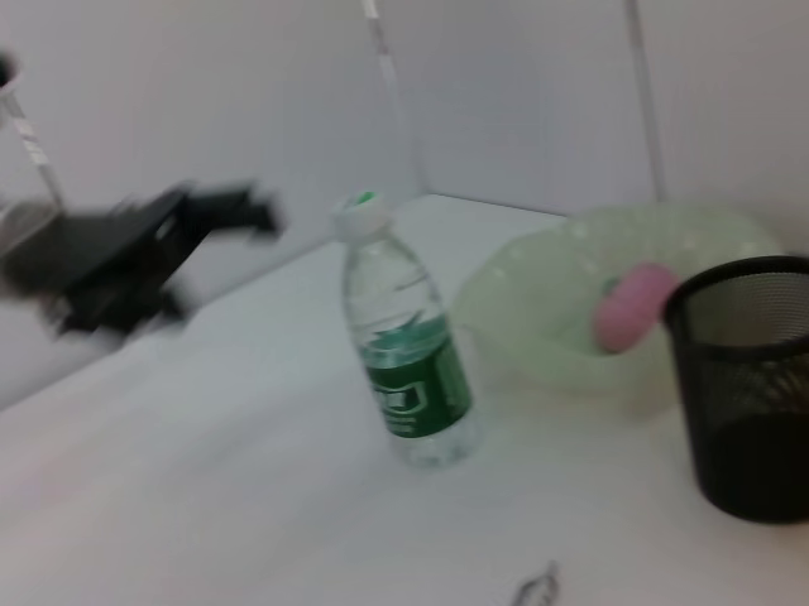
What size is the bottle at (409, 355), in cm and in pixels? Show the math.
Real size ≈ 17.8 cm
Endpoints: (353, 198), (448, 464)
Size in the image = √((448 - 353)² + (464 - 198)²) = 282 px
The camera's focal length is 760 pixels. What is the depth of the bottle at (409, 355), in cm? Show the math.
Depth = focal length × real size / size in the image = 760 × 17.8 / 282 = 48.0 cm
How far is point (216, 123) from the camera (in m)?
0.855
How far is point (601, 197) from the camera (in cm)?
73.1
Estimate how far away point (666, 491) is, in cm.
40.9
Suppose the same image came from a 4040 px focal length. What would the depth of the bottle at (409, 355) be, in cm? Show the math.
Depth = focal length × real size / size in the image = 4040 × 17.8 / 282 = 255.0 cm
